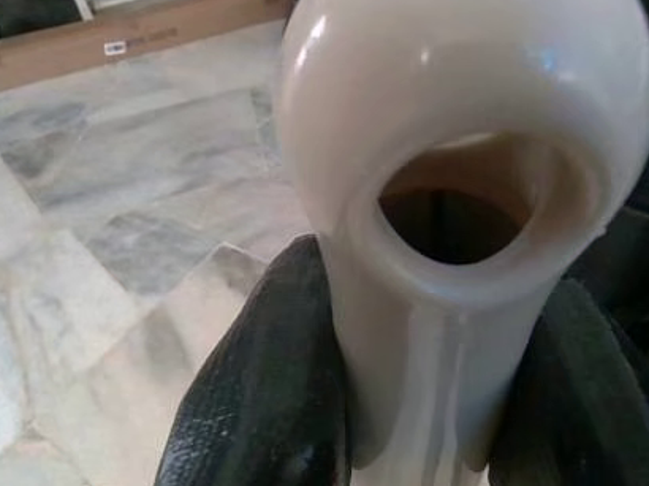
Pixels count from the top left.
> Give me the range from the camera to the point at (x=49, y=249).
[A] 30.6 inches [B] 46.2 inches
[B]
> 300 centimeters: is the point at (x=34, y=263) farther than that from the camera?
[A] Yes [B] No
[B]
